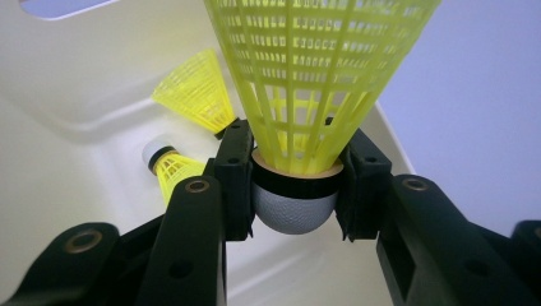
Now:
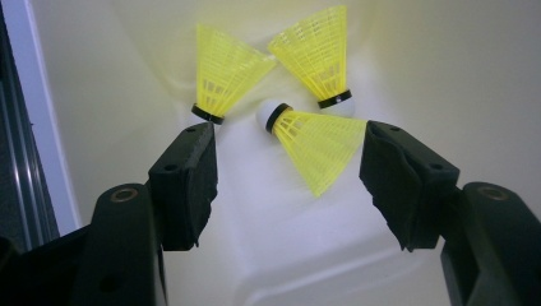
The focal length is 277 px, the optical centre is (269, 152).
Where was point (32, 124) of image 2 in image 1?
out of view
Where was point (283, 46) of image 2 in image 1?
[166, 90]
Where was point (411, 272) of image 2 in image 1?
[314, 274]
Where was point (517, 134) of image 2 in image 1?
[386, 139]
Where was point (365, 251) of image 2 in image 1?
[272, 263]
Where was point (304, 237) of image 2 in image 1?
hidden
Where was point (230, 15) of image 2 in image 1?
[114, 65]
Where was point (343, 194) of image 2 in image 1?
hidden
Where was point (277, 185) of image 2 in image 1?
hidden
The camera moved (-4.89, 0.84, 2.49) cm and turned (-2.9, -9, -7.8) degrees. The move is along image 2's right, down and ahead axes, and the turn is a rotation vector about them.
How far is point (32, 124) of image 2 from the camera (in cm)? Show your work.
Match in image 1: out of view, so can't triangulate
Estimated depth: about 24.3 cm
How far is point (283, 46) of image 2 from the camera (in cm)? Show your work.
Match in image 1: (166, 90)
Lens distortion: small
With the camera's turn undone = (166, 90) rotated by (2.9, 9, 7.8) degrees = (222, 68)
Parallax in x = 222 - 283 = -61 px
Pixels from centre = 222 - 269 = -47 px
Depth = (focal length * move right - pixels from centre * move ahead) / parallax = (277 * (-4.89) - (-47) * 2.49) / (-61) = (-1354.53 - (-117.03)) / (-61) = -1237.5 / (-61) = 20.3 cm
